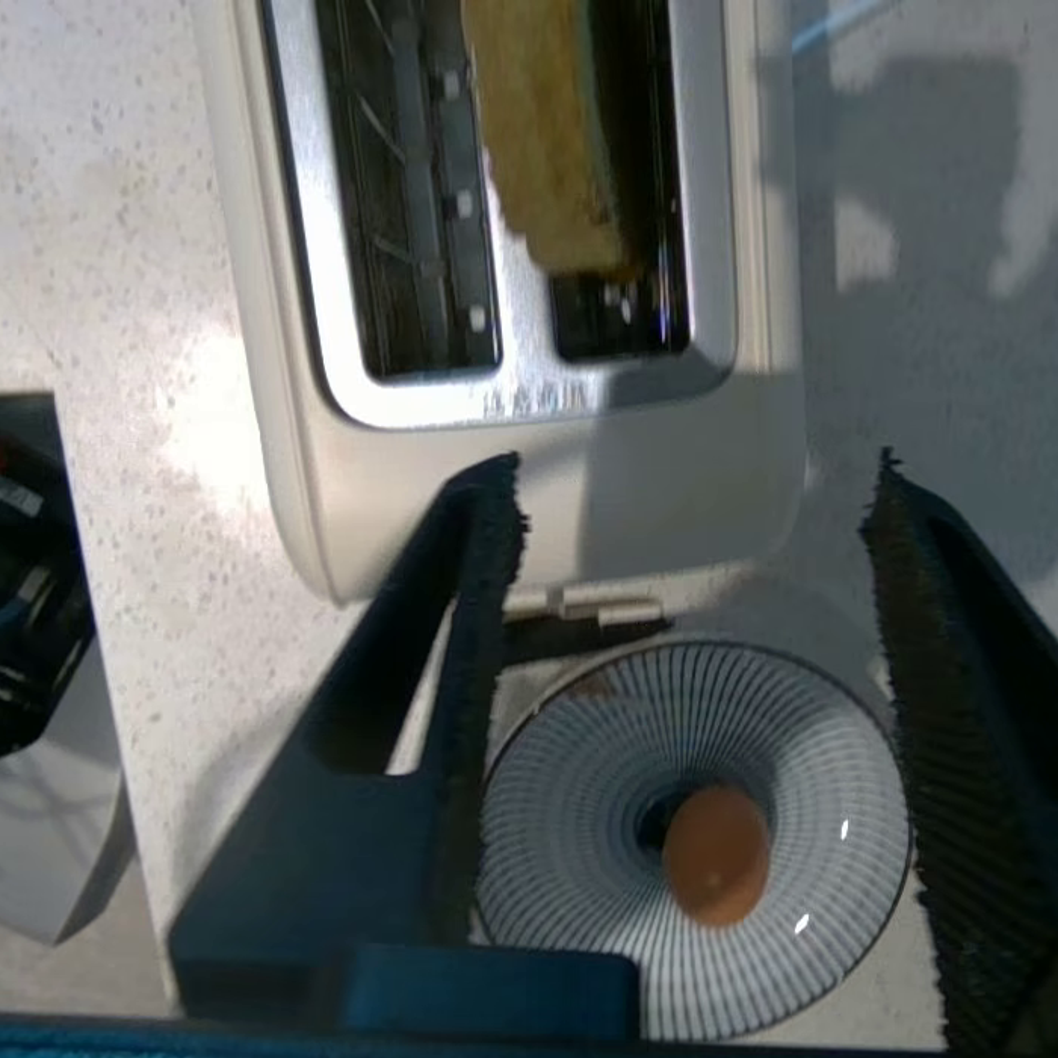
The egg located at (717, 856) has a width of 4 centimetres.
